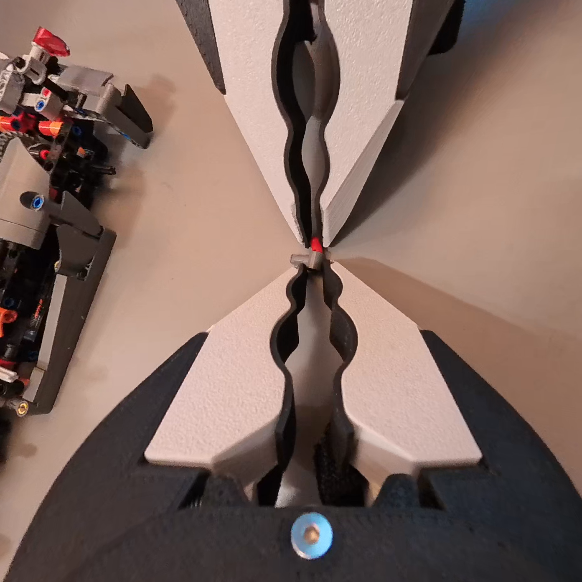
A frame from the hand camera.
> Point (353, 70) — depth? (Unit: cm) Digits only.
10
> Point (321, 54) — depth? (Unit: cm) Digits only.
18
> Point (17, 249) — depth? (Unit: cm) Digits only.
17
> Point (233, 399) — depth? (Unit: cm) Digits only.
8
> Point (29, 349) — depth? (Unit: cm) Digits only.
19
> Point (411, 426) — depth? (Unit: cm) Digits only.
7
